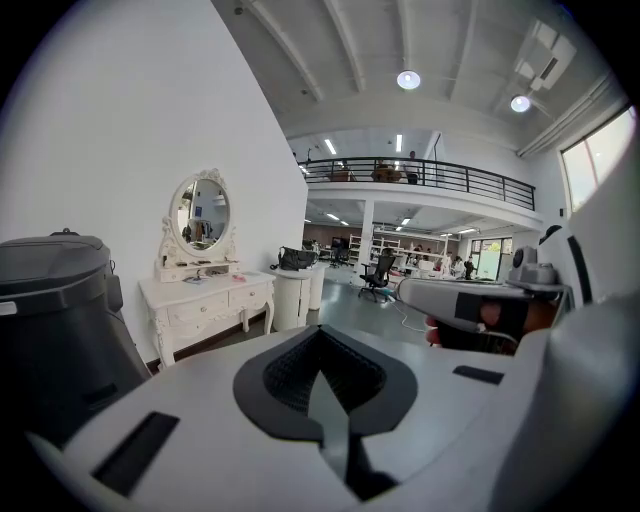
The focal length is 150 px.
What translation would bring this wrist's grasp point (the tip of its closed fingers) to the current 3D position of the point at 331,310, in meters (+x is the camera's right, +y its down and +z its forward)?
(0.218, 0.873, 2.302)

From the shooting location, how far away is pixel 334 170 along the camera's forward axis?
4.257 metres

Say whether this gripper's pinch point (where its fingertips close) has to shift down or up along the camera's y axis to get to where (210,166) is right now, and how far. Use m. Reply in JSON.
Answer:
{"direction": "up", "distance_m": 0.751}

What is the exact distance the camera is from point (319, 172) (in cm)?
447.3

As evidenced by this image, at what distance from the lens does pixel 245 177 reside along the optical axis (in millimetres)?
1293

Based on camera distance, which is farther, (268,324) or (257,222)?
(257,222)

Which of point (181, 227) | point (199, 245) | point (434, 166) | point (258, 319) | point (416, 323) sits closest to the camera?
point (181, 227)

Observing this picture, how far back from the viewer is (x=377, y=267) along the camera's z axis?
2.952m

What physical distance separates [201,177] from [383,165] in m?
4.652

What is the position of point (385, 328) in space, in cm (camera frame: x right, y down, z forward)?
(98.4, 107.5, 196.3)

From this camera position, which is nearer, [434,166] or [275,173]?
[275,173]

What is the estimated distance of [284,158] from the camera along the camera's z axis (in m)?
1.783

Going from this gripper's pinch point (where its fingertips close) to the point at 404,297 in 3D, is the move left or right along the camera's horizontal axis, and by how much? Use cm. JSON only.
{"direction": "right", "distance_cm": 6.4}

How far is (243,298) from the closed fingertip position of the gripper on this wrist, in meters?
1.110

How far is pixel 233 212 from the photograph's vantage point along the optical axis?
48.84 inches

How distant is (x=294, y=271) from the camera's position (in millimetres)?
1649

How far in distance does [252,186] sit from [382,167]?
4123 mm

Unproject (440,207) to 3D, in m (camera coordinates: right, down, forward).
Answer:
(3.139, -1.217, 3.149)

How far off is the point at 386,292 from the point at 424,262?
1.285 metres

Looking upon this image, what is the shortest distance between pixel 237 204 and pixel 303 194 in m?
1.371

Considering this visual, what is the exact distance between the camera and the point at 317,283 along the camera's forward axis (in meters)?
2.246

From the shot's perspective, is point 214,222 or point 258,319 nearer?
point 214,222

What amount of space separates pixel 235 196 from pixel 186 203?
45.3cm

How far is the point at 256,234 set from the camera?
61.87 inches

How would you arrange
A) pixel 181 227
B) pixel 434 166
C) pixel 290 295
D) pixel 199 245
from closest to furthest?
pixel 181 227
pixel 199 245
pixel 290 295
pixel 434 166

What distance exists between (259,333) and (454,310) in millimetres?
1887

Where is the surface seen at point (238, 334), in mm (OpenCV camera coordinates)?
(-887, 893, 1460)
